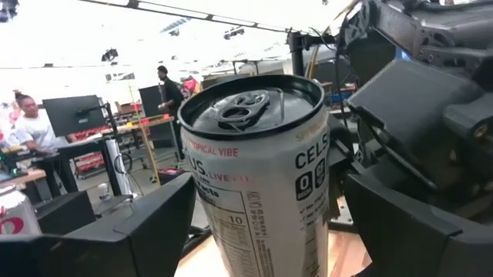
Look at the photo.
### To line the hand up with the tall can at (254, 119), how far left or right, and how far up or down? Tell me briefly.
Translate 0.8 centimetres to the left and 3.1 centimetres up.

